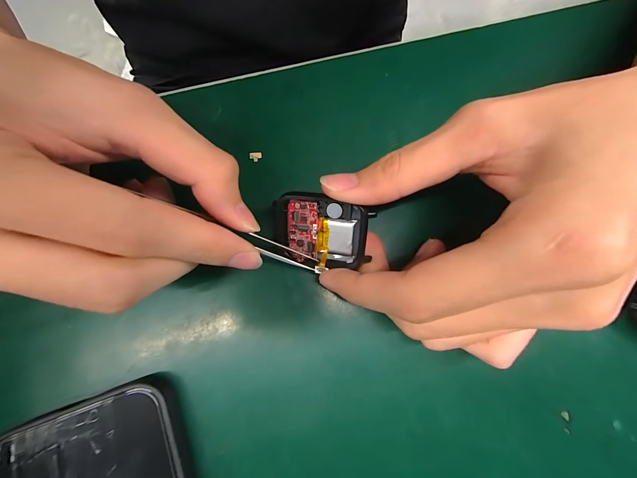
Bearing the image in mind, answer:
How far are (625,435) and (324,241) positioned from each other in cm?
17.7

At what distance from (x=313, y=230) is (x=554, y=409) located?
0.151 m

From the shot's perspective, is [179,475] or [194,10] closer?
[179,475]

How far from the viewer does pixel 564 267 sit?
0.231 feet

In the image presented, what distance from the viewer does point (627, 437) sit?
135 mm

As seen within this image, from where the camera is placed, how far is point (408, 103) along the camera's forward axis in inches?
6.47

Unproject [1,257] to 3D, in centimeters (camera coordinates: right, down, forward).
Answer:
(-8.9, 0.5, 7.7)

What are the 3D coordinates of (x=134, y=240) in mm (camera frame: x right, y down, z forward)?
(-57, 1, 85)

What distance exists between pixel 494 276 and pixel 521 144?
5.1 centimetres

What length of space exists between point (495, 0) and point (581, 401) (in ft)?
4.947

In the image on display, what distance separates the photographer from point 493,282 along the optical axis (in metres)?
0.080

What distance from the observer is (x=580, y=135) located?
0.087m

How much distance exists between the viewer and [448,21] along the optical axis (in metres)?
1.097

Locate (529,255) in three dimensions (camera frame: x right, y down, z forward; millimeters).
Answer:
(57, 5, 74)

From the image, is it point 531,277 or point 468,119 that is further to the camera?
point 468,119

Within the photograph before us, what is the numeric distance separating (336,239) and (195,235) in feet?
0.203

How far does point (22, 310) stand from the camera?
0.160 m

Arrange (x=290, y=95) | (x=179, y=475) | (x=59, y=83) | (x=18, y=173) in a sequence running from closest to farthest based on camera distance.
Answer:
1. (x=18, y=173)
2. (x=59, y=83)
3. (x=179, y=475)
4. (x=290, y=95)

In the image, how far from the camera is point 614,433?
13.5cm

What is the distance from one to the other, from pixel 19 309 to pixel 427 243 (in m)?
0.233

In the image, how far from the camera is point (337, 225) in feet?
0.420

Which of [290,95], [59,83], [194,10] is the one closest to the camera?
[59,83]

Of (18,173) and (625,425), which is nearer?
(18,173)
